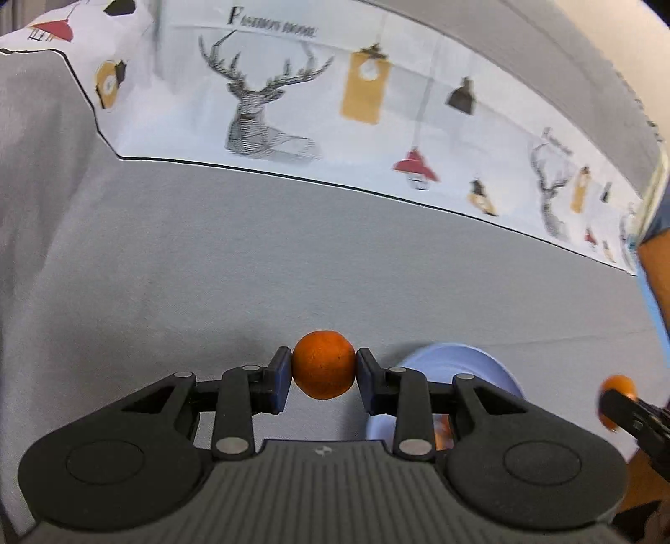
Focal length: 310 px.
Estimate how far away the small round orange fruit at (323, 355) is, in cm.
15.3
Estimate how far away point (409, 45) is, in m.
0.363
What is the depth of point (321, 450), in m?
0.060
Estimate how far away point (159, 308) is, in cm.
22.7
